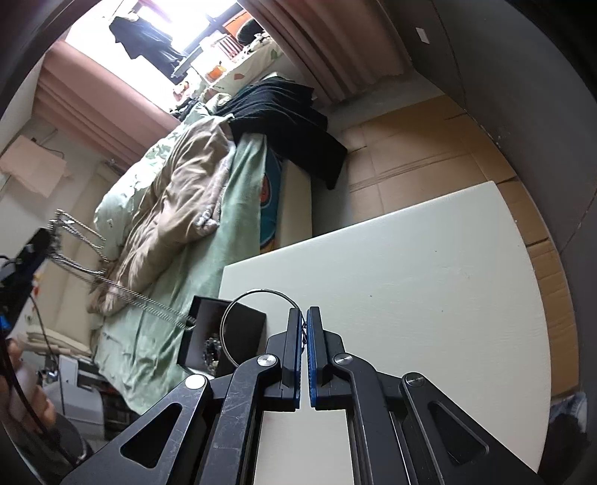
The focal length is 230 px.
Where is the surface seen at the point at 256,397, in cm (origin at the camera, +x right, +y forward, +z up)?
(-1.4, 6.2, -4.5)

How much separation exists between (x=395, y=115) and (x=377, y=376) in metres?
1.280

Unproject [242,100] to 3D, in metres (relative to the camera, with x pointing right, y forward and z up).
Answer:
(-0.294, 0.922, 0.774)

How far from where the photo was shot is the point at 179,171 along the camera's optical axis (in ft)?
2.101

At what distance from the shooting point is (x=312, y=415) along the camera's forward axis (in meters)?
0.206

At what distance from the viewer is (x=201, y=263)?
47.5 cm

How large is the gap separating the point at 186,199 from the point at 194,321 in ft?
1.297

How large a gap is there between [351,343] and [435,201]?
0.602 feet

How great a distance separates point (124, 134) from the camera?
4.529 ft

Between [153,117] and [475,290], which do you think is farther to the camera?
[153,117]

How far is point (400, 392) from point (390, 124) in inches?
48.27

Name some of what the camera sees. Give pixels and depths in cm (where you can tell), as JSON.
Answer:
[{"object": "thin silver hoop ring", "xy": [243, 299]}, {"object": "black jewelry box", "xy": [239, 328], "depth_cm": 26.5}]

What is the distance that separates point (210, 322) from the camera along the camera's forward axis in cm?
33.7

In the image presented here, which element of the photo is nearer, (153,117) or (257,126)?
(257,126)

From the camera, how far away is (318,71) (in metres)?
1.068

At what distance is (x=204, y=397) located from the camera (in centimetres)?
6.1

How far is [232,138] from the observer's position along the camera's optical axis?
27.17 inches

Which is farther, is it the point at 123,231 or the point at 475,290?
the point at 123,231
